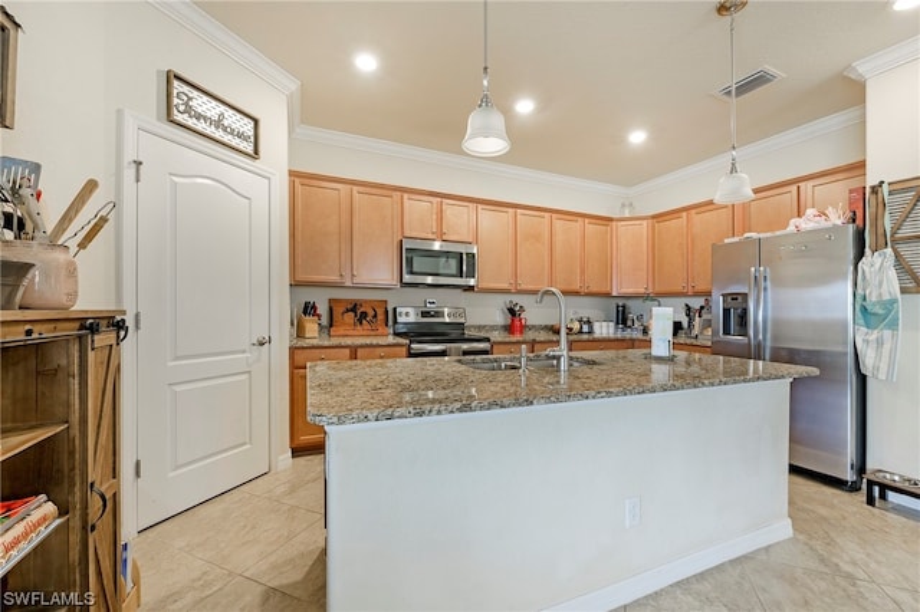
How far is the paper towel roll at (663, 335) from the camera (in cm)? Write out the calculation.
Edges: (662, 306), (660, 357)
True size ≈ 28.3 cm
Size in the image = √((662 - 660)² + (357 - 306)²) = 51 px
Focal length ≈ 410 px
Distance from the camera = focal length · true size / size in the image = 410 · 28.3 / 51 = 227.5 cm
